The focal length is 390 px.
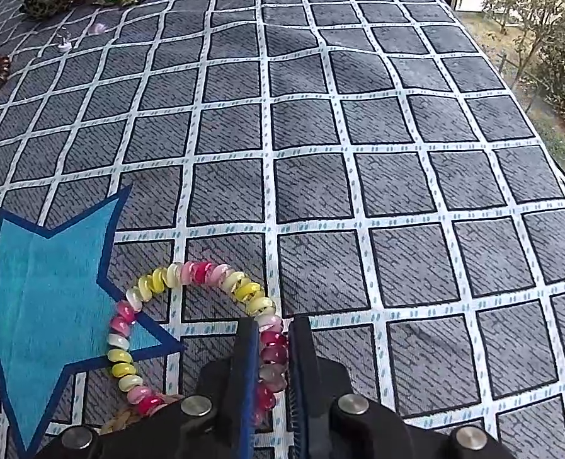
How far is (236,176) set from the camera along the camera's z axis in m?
0.181

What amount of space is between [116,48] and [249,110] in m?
0.135

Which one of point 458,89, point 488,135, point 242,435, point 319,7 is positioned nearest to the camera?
point 242,435

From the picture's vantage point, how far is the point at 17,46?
0.280m

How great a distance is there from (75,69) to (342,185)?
0.719 feet

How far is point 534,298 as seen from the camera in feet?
0.461

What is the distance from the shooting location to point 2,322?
0.468 feet

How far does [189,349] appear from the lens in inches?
5.43

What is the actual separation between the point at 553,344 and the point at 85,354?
19.4 centimetres

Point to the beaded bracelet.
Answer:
(179,275)

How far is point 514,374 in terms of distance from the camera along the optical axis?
0.126 meters

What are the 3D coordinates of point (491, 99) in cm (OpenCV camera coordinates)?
(13.0, -8.0, 20.5)

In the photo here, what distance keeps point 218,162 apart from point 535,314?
0.162 m

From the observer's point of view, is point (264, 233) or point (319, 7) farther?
point (319, 7)

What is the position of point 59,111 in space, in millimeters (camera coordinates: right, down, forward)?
(-147, -79, 218)

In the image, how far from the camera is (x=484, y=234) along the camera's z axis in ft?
0.523

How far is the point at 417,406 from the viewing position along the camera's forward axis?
123 mm

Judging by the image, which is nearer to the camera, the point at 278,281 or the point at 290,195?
the point at 278,281
